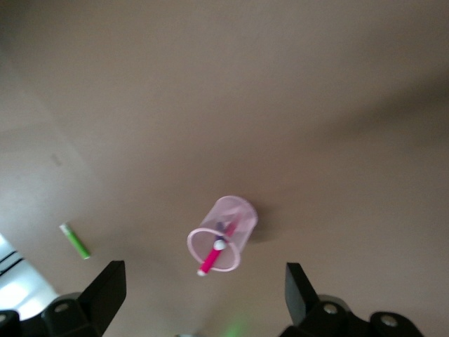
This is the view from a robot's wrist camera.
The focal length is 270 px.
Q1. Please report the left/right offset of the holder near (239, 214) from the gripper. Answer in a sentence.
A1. Measured left/right from the fingertips, the holder sits 3.7 centimeters to the right.

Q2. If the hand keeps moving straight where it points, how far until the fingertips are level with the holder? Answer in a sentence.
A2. The approach depth from the fingertips to the holder is about 30.1 centimeters.

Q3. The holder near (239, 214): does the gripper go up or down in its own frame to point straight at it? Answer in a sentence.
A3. To aim directly at the holder near (239, 214), the end effector must shift, in its own frame, down.

